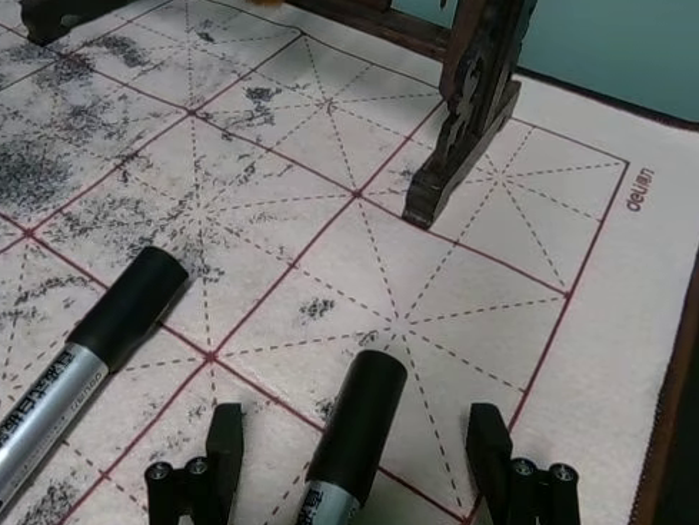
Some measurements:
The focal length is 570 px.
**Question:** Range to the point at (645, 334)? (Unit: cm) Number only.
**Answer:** 21.4

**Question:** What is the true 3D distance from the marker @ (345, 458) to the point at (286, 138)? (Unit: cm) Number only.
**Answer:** 16.4

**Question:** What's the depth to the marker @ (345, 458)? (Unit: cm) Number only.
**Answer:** 16.3

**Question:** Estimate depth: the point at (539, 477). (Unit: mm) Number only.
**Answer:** 139

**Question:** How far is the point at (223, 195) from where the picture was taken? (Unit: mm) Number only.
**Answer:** 246

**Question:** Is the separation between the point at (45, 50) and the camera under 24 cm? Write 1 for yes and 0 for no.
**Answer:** 0

